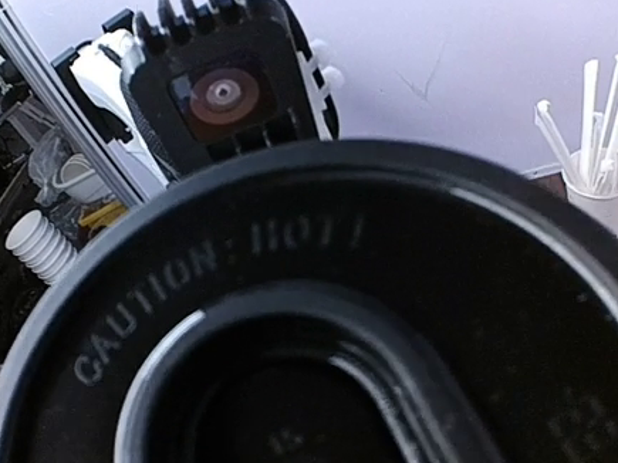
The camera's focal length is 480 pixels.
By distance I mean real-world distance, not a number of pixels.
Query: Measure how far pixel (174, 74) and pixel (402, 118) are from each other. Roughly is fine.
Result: 25 inches
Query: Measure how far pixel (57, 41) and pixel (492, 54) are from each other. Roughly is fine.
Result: 24 inches
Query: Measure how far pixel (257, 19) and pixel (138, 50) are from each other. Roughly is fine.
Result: 1 inch
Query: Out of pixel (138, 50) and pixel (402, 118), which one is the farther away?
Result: pixel (402, 118)
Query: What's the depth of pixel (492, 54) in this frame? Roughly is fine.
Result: 23 inches
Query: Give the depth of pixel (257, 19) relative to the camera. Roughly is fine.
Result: 3 inches
